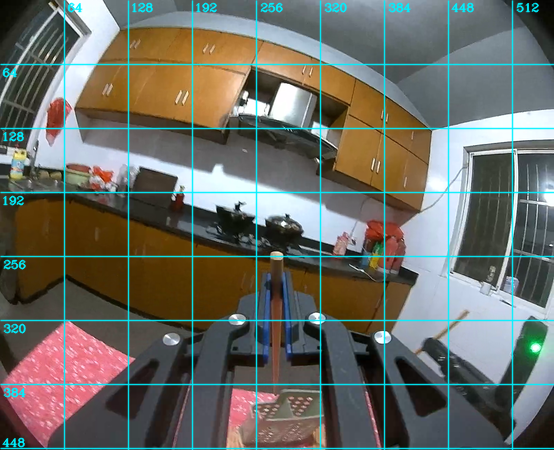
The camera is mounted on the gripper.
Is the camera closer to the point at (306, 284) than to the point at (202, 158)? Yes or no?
yes
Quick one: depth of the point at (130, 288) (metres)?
1.21
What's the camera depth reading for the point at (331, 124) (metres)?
1.89
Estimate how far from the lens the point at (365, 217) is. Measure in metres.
2.11
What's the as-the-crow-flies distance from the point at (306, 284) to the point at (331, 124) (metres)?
1.51
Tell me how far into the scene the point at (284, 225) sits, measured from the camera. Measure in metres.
1.58
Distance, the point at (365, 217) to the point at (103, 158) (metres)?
2.79
